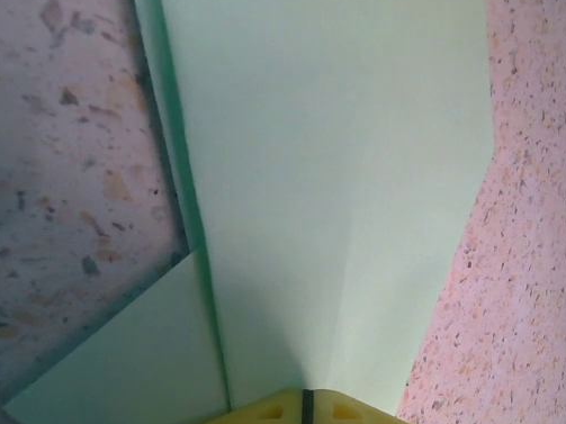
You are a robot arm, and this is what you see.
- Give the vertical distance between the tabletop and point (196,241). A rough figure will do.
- 0 mm
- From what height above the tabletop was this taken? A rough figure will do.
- 66 mm
